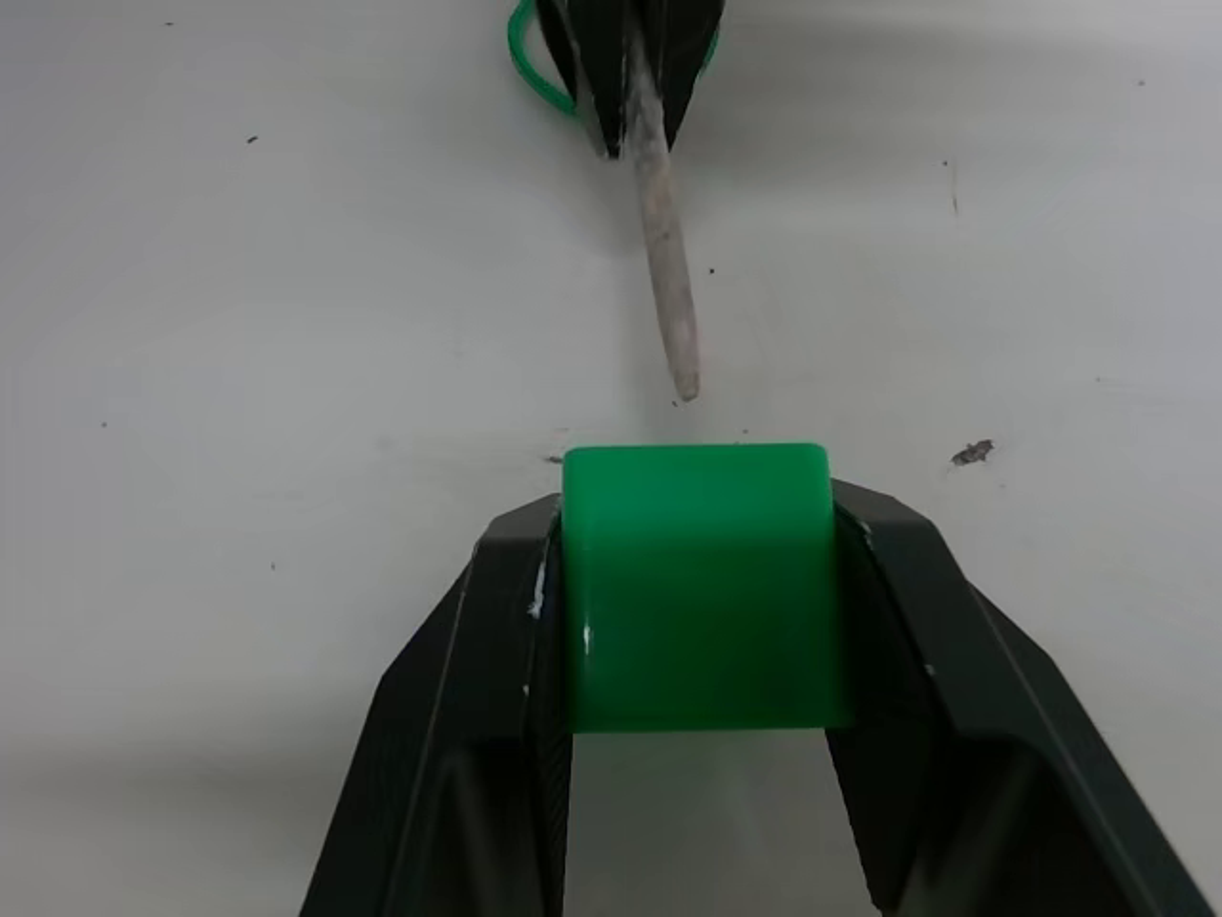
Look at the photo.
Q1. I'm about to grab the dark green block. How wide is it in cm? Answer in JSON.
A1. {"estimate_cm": 2.7}

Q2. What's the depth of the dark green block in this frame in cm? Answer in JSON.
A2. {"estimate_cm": 7.4}

